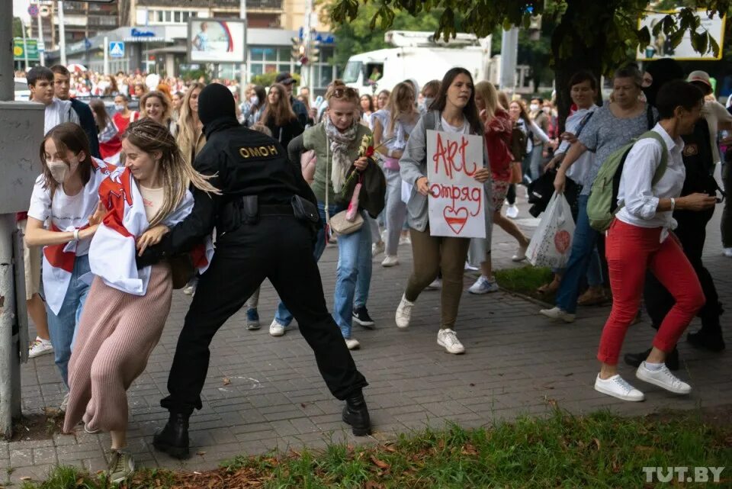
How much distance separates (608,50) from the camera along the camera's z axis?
28.8 ft

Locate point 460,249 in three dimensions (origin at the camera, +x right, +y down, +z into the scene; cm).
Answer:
(68, 4, 675)

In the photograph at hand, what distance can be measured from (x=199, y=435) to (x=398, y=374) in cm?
161

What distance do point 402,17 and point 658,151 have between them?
1662 inches

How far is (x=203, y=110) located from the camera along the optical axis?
16.3 feet

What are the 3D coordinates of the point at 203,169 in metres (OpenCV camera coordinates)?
(-0.83, -0.38, 4.77)

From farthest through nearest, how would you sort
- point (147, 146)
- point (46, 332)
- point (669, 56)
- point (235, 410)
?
point (669, 56)
point (46, 332)
point (235, 410)
point (147, 146)

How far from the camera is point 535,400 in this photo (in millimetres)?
5707

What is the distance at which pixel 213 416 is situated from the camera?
212 inches

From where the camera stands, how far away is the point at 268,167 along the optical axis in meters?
4.87

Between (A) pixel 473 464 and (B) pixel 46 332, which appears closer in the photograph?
(A) pixel 473 464

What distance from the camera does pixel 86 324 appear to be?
175 inches

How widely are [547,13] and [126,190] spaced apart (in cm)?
592

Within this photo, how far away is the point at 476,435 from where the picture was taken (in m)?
4.90

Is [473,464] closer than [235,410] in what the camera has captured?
Yes

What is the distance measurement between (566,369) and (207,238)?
111 inches

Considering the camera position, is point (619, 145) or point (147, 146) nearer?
point (147, 146)

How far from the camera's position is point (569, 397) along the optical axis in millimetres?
5770

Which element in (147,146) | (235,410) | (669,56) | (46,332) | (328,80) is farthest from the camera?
(328,80)

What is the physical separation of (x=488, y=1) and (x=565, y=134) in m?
1.33

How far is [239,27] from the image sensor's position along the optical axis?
81.9 ft

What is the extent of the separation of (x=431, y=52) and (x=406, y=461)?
30.0 meters

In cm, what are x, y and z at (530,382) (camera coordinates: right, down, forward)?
(107, 90, 607)
